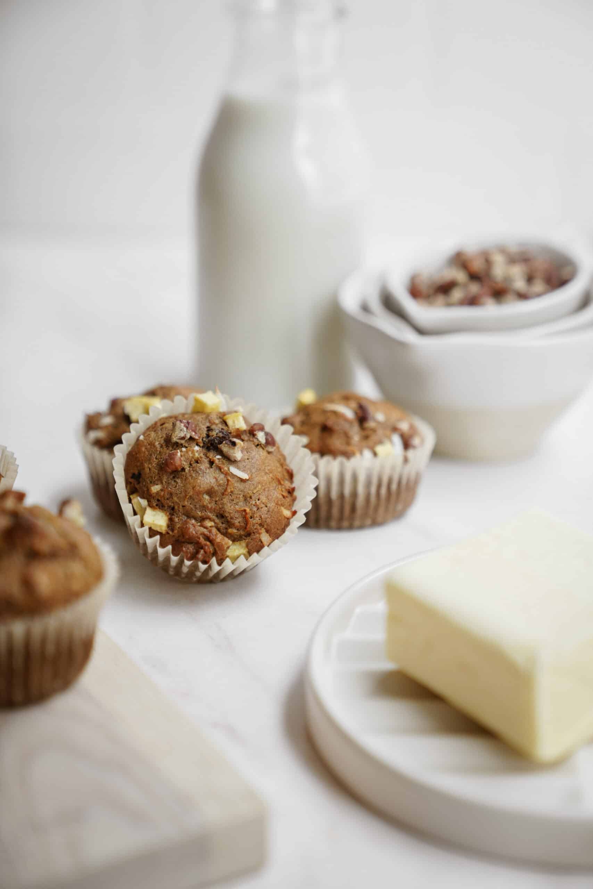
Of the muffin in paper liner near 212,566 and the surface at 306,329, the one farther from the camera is the surface at 306,329.
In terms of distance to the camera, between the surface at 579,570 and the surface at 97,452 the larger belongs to the surface at 97,452.
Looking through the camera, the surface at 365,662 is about 468 millimetres away.
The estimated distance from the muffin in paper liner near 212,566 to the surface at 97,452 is 74 millimetres.
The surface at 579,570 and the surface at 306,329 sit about 236 millimetres from each other.
